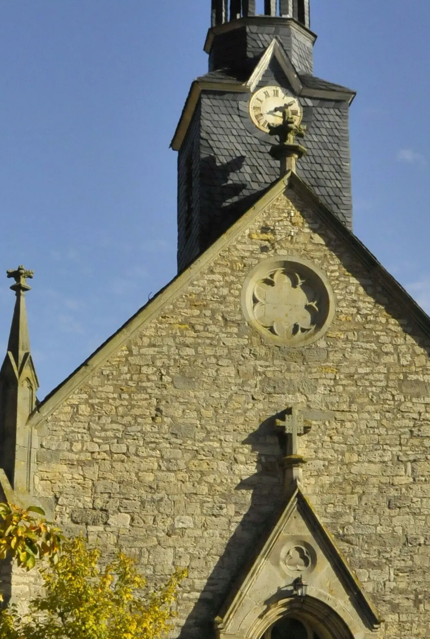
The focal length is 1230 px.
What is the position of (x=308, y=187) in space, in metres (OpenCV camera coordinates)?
(1.49, -2.09, 19.50)

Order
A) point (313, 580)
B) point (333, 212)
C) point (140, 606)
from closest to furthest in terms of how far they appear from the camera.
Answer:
point (140, 606) → point (313, 580) → point (333, 212)

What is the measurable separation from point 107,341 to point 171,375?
3.48ft

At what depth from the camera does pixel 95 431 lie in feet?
57.6

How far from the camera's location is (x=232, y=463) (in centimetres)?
1787

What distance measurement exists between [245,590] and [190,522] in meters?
1.25

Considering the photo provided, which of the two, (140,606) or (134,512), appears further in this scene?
(134,512)

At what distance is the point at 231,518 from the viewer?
17.6 meters

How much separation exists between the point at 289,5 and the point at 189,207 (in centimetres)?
439

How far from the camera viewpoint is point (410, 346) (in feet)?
62.3

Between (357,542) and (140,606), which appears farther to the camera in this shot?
(357,542)

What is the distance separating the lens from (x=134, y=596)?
1662 cm

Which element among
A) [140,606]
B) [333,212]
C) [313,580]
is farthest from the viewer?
[333,212]

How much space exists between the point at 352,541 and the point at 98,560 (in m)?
3.70

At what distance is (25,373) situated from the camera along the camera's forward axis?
685 inches

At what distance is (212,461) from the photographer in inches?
702

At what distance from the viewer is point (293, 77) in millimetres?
23108

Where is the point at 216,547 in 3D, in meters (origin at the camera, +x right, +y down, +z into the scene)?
(0.02, 3.22, 17.44)

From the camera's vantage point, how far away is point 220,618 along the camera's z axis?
55.2 feet

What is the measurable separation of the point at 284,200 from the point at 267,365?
2799mm

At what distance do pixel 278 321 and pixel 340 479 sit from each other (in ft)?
8.43

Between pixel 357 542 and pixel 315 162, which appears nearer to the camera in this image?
pixel 357 542

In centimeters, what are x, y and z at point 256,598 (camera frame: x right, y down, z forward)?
(58, 386, 1705)
